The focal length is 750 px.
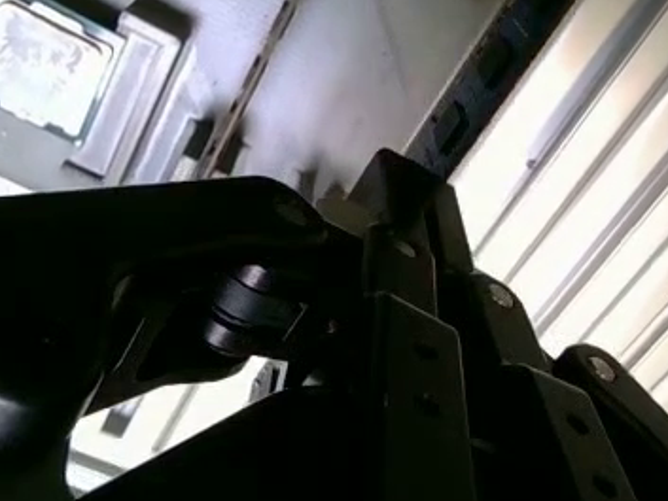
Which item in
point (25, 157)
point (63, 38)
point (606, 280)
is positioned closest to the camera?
point (63, 38)

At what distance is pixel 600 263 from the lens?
0.258 meters

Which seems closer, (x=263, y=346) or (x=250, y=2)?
(x=263, y=346)

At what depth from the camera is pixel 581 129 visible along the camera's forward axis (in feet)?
0.762

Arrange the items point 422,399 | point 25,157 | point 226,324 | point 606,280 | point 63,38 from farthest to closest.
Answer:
point 606,280 > point 25,157 > point 63,38 > point 226,324 > point 422,399

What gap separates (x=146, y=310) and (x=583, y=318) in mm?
209

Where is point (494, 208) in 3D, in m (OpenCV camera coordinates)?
(0.054, -0.014, 0.249)

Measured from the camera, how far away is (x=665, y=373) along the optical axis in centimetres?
28.2

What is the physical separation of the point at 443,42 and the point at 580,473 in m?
0.160

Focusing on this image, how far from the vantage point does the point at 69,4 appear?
0.697 feet

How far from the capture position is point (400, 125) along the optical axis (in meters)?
0.228

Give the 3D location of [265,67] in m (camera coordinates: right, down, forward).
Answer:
(-0.020, -0.054, 0.220)

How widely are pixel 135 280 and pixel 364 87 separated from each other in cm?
14.6

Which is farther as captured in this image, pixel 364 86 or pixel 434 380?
pixel 364 86

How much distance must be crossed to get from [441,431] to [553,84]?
0.566ft

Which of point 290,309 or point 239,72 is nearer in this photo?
point 290,309

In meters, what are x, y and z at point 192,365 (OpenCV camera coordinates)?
(-0.019, 0.016, 0.105)

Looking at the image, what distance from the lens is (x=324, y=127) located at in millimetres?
229

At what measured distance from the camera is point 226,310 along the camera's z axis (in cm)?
10.7

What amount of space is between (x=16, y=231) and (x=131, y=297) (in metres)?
0.015

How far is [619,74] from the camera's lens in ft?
0.729

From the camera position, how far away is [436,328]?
0.097m

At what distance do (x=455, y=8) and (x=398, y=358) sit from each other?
5.89 inches
